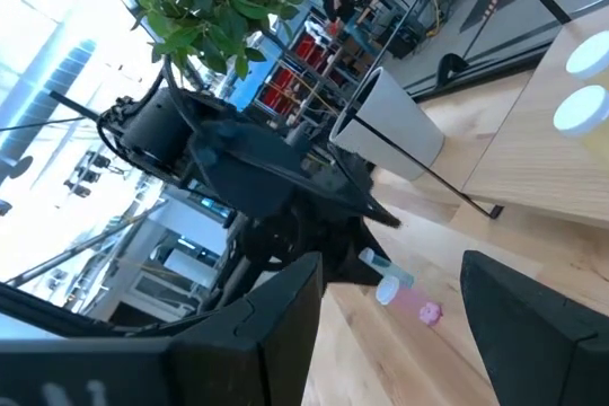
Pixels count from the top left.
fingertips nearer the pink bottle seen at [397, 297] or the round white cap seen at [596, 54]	The round white cap.
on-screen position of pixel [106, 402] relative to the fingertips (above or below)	Below.
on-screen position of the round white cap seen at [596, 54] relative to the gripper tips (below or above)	Above.
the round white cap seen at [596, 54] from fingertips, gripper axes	0.113 m right, 0.063 m up, 0.110 m forward.
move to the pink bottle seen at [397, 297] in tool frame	0.023 m right, 0.139 m down, 0.188 m forward.
